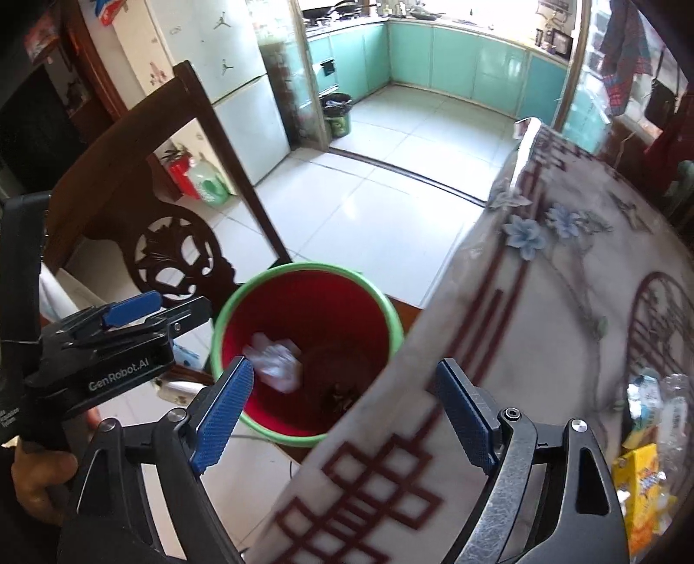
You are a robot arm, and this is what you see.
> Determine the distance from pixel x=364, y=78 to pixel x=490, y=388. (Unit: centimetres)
250 cm
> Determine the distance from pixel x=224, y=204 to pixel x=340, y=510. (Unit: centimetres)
166 cm
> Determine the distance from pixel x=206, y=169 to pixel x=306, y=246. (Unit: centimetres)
81 cm
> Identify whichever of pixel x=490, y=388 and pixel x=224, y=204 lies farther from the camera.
pixel x=224, y=204
